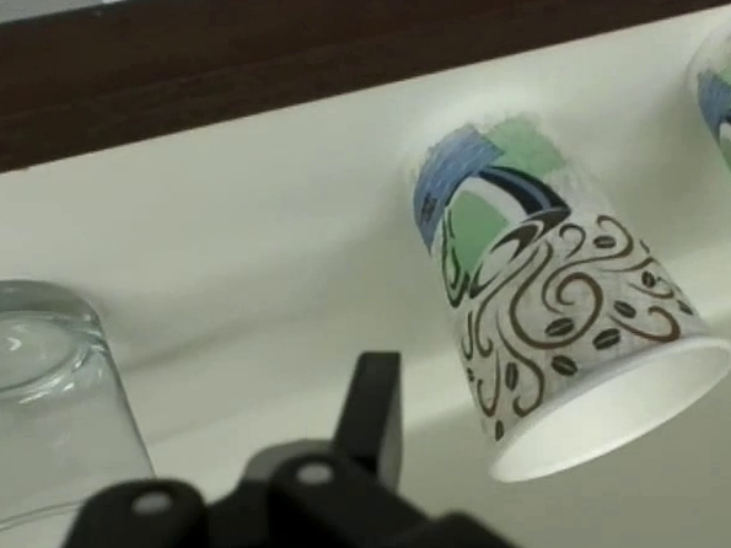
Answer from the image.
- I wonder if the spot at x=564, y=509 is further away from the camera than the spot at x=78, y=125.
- yes
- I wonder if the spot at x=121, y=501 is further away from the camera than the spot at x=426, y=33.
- no
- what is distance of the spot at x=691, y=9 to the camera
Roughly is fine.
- 0.31 m
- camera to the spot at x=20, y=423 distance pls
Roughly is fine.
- 0.29 m
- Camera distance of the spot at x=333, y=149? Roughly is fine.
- 0.30 m
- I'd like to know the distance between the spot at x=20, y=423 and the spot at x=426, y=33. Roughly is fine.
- 0.18 m
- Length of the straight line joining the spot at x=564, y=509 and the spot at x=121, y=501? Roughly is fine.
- 0.46 m
